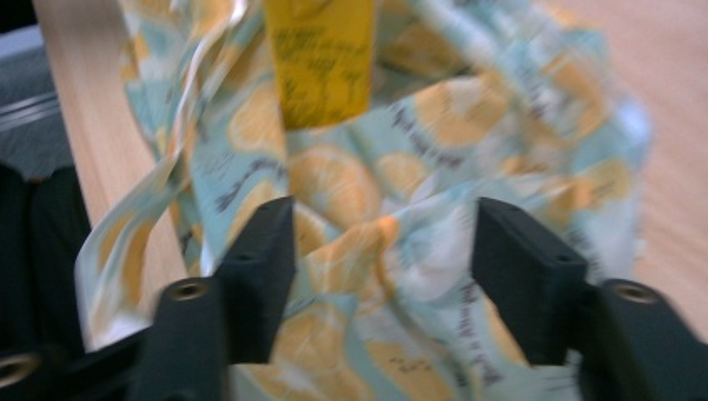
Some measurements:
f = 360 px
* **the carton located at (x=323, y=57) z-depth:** 0.148 metres.
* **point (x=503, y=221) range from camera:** 0.088 metres.
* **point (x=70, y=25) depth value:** 0.270 metres.
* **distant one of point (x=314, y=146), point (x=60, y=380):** Point (x=314, y=146).
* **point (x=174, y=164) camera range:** 0.154 metres.
